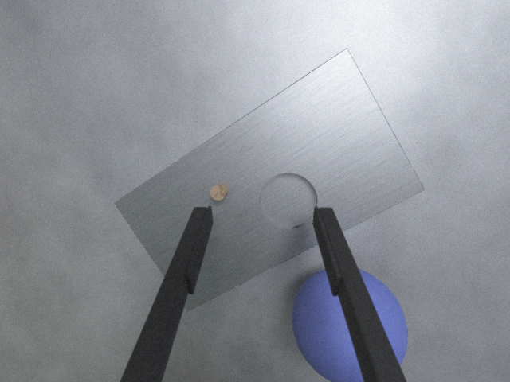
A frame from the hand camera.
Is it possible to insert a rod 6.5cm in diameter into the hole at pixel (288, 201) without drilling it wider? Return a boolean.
False
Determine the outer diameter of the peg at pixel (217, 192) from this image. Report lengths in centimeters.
0.9
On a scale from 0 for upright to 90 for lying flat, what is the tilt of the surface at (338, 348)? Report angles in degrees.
67
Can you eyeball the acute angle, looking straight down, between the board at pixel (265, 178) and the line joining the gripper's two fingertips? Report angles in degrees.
32
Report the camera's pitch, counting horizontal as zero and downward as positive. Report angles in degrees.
77
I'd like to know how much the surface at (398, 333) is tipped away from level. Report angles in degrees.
49
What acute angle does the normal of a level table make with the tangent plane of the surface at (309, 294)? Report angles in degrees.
14
